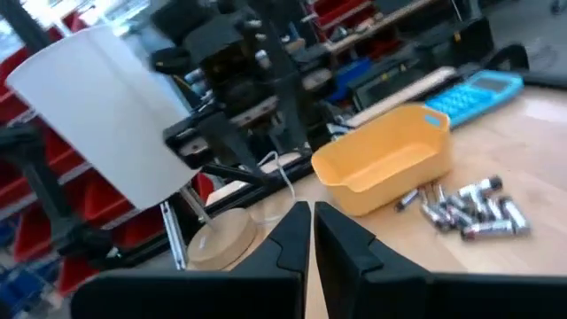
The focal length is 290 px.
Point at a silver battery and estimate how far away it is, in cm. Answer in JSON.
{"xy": [499, 229], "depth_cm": 29.9}
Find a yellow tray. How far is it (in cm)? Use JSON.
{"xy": [391, 156], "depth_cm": 50.1}
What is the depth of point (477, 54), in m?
1.950
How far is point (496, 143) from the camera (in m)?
0.405
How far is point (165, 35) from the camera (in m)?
0.264
